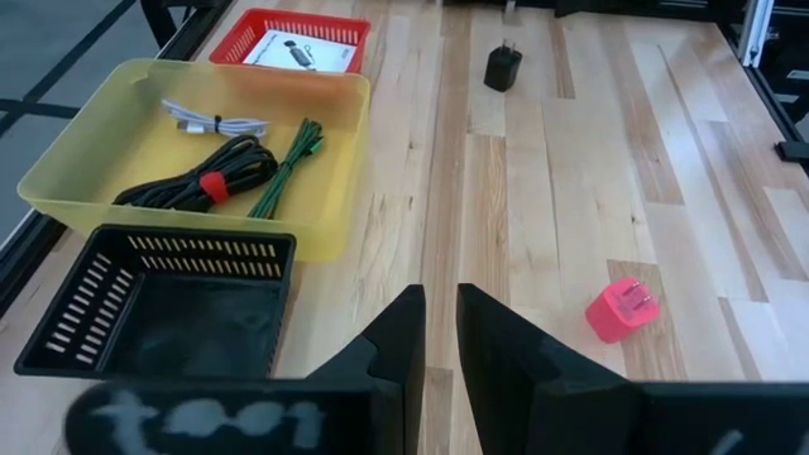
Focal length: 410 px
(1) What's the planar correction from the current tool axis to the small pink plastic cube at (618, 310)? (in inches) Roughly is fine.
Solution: right by 6 / down by 4
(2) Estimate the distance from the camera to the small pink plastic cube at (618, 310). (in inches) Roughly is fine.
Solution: 12
